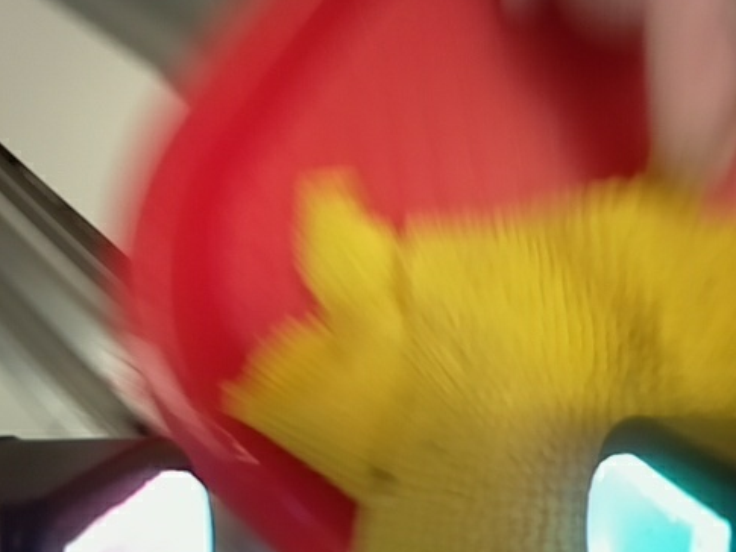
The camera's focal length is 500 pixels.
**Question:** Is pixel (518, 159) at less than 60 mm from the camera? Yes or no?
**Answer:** No

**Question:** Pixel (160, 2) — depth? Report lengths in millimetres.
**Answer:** Depth: 176 mm.

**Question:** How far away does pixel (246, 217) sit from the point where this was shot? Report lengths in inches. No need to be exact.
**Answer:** It's roughly 6 in from the lens.

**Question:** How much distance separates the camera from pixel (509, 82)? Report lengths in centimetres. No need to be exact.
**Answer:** I'd estimate 14 cm.

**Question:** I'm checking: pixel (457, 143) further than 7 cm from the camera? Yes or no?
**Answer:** Yes

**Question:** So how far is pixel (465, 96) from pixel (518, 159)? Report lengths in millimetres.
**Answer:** 24 mm or so.

